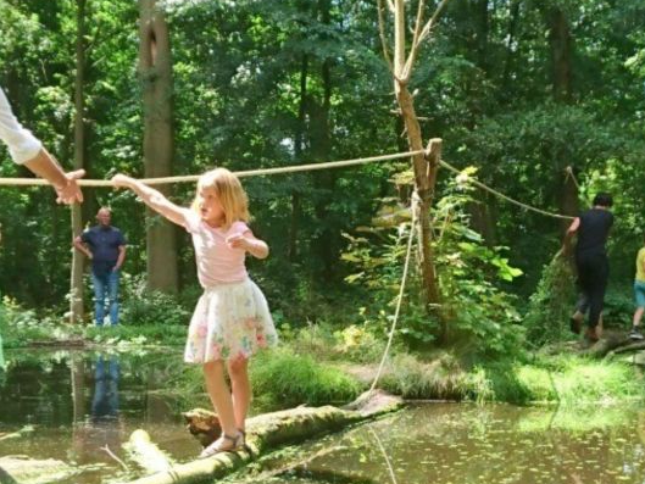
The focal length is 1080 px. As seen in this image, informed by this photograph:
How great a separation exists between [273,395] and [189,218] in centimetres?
268

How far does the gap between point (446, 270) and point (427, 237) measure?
71 cm

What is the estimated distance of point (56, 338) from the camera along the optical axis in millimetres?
15941

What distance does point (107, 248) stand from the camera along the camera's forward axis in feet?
56.0

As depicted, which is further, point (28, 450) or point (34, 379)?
point (34, 379)

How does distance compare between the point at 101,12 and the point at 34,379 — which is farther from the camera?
the point at 101,12

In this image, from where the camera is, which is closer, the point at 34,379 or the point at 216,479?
the point at 216,479

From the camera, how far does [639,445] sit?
6.29m

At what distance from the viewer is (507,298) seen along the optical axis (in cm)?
1009

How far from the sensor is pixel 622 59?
21.6m

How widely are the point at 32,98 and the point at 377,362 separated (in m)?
18.3

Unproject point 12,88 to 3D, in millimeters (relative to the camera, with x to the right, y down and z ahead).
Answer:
(-6984, -3494, 25637)

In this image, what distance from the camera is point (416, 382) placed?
8.85m

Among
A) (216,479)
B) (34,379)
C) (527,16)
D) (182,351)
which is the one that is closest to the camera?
(216,479)

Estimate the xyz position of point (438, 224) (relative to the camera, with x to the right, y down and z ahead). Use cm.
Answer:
(101, -15, 937)

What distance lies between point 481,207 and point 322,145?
3.52 metres

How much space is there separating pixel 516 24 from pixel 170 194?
7678mm

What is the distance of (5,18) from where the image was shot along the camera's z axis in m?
22.7

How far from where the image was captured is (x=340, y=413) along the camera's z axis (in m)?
7.25

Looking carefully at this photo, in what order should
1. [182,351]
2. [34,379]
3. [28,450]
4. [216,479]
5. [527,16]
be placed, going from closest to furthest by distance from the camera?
[216,479] < [28,450] < [34,379] < [182,351] < [527,16]

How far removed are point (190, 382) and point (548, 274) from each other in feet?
14.9

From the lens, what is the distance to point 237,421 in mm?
5668

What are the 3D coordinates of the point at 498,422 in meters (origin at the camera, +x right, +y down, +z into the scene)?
(1.24, 1.28, 7.52)
